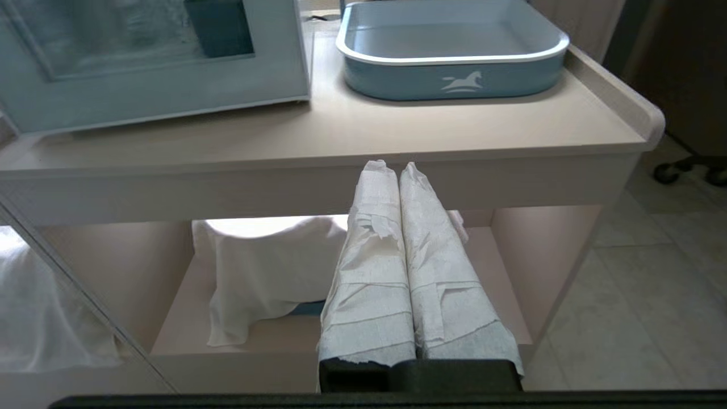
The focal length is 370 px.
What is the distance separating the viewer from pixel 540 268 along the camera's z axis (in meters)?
0.717

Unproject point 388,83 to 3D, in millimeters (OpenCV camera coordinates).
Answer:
(32, -173, 516)

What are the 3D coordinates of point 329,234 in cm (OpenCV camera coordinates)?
(-6.9, 5.3, 70.5)

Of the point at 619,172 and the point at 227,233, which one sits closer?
the point at 619,172

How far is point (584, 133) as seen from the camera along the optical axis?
0.446 m

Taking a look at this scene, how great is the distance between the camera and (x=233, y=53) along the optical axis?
0.470 metres

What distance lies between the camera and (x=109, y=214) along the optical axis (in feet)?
1.644

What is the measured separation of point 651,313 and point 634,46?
62.03 inches

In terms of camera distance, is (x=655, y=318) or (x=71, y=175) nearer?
(x=71, y=175)

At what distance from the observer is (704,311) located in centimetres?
128.3

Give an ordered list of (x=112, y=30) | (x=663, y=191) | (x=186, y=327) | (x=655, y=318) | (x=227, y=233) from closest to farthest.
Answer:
(x=112, y=30)
(x=227, y=233)
(x=186, y=327)
(x=655, y=318)
(x=663, y=191)

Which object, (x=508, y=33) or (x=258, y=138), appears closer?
(x=258, y=138)

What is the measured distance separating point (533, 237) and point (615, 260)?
93.4 cm

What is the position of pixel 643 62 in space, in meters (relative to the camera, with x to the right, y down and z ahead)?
(1.560, -0.806, 2.046)

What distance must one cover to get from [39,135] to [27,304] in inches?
18.61

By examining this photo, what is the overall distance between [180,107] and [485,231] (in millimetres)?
801

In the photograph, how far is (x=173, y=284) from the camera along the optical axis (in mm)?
885

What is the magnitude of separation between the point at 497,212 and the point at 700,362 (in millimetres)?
889

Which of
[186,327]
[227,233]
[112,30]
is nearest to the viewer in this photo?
[112,30]

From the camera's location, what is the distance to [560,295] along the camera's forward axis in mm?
657

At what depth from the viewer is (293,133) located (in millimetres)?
475

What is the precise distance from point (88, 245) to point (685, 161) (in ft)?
7.343

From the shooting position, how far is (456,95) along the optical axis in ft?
1.709
